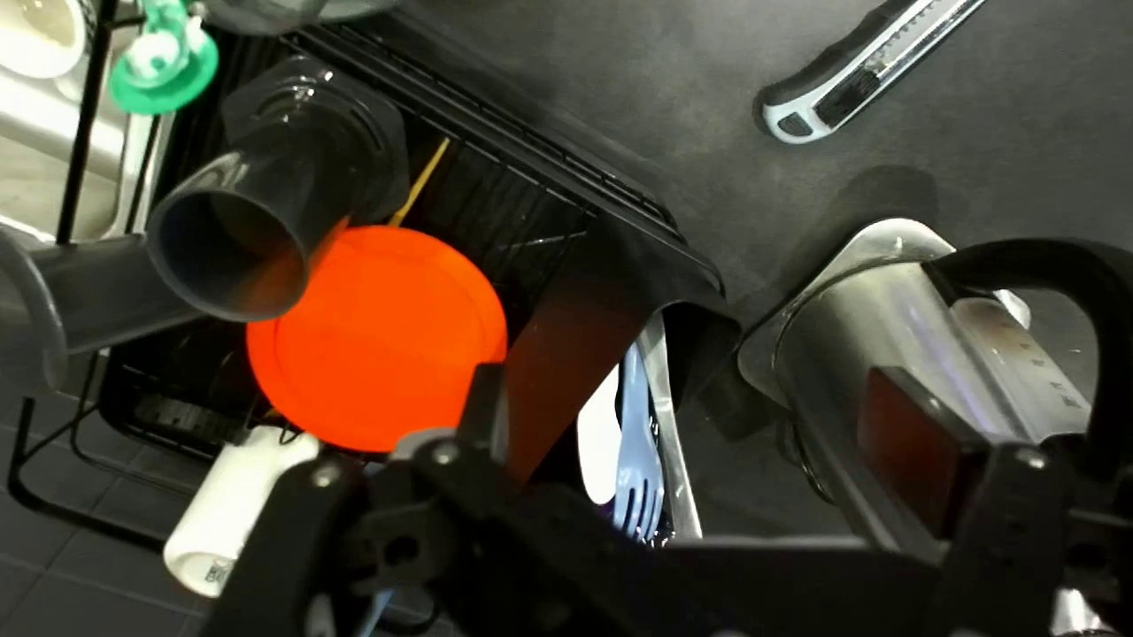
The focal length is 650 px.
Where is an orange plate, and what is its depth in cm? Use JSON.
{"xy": [367, 356], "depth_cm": 41.0}
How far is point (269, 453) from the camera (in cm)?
46.5
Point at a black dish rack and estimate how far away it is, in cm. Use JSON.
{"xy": [179, 401], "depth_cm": 43.3}
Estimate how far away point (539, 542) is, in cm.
8.5
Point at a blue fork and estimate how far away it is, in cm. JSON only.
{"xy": [639, 496], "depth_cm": 31.9}
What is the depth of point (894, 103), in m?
0.39
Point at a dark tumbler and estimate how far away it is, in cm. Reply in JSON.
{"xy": [88, 299], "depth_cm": 29.0}
